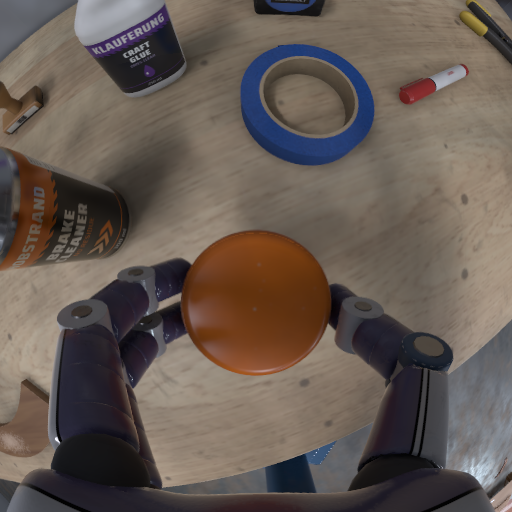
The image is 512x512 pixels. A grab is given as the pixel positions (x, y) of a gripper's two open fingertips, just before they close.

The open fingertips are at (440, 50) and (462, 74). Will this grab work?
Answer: No

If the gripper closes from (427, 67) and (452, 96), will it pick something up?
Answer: Yes

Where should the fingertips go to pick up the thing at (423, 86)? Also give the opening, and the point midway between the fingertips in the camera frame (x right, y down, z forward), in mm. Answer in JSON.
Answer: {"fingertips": [[425, 70], [445, 97]], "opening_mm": 38, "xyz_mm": [200, -192, 203]}

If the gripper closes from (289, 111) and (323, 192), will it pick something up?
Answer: Yes

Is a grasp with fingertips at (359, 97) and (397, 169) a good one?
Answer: No

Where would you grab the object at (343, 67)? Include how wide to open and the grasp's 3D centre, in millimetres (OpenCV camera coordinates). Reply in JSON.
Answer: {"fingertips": [[234, 79], [279, 94]], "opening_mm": 42, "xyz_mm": [0, -147, 199]}

